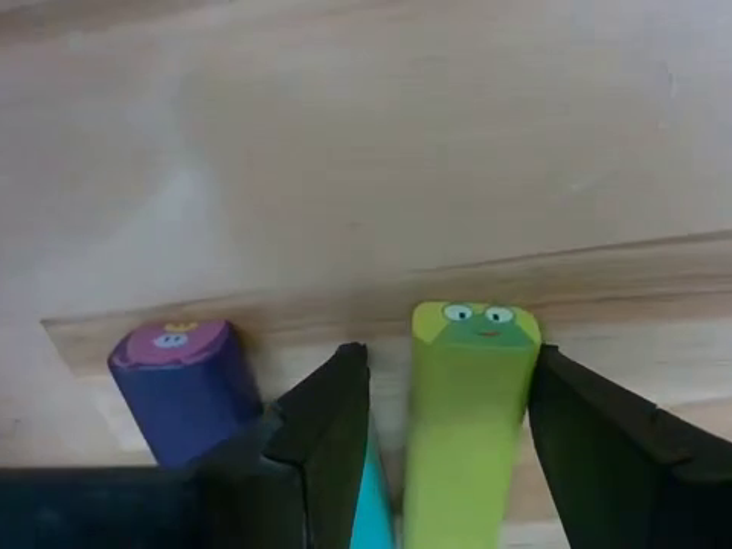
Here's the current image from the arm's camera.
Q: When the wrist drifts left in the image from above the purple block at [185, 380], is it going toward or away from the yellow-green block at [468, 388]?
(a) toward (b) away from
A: b
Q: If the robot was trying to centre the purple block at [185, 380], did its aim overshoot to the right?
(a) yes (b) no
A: a
